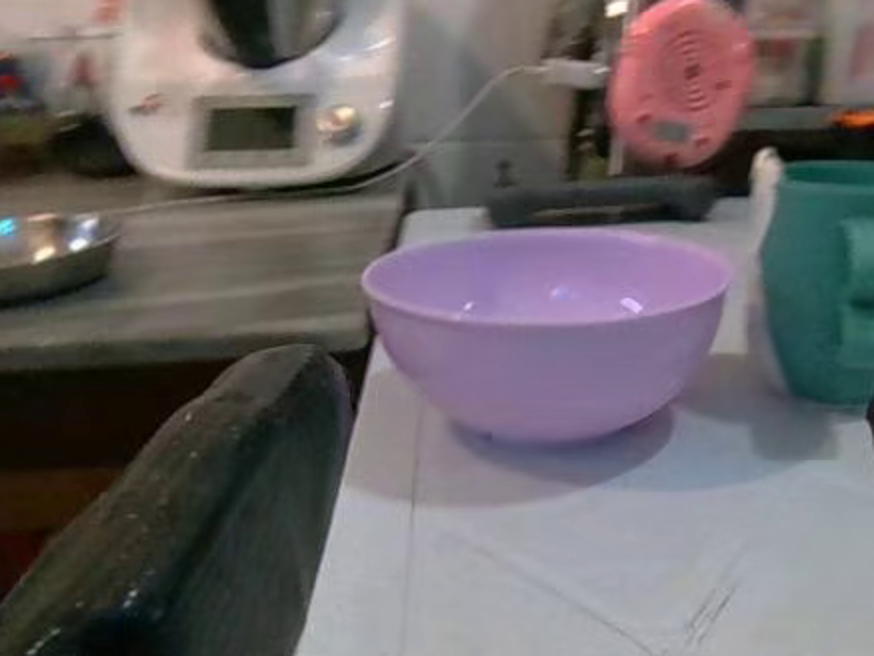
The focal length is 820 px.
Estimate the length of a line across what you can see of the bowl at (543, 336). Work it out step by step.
Real span ~ 12.7 cm
Edges: (379, 336), (715, 336)
Apparent span = 715 - 379 = 336 px
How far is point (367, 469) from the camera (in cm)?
31.8
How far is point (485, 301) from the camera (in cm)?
38.6
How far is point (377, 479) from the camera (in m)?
0.311
